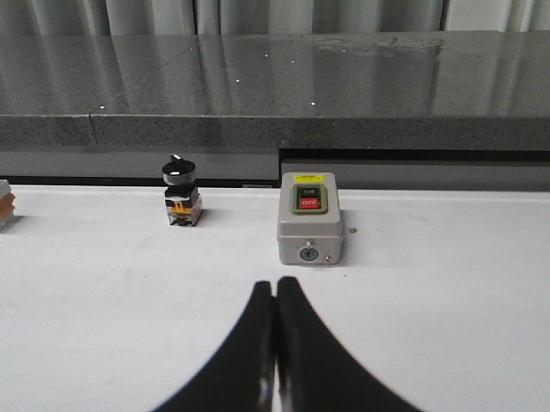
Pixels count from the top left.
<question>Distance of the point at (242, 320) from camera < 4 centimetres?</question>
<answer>No</answer>
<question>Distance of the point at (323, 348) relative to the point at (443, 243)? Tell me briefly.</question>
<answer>The Euclidean distance from the point at (443, 243) to the point at (323, 348) measures 366 millimetres.</answer>
